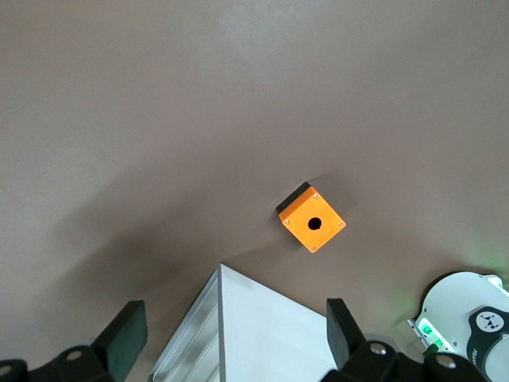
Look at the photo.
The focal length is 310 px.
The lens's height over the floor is 487 mm.
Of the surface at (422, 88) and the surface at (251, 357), the surface at (422, 88) is lower.
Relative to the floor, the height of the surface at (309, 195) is 53 mm.
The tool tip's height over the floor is 349 mm.
